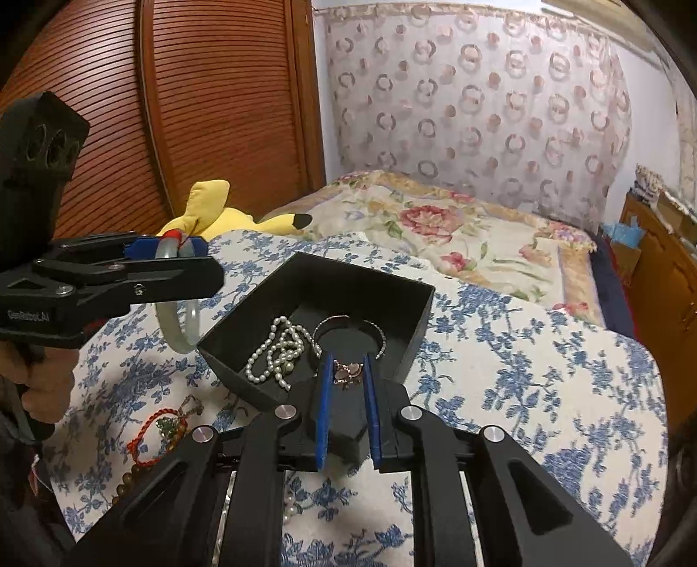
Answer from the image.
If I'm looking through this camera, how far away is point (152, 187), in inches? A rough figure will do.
26 in

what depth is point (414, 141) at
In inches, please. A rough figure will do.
68 in

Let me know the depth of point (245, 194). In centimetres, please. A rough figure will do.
99 cm

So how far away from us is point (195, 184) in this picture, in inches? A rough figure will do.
21 in

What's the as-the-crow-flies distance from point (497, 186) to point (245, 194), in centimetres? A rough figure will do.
167 cm

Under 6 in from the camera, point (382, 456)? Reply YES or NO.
YES

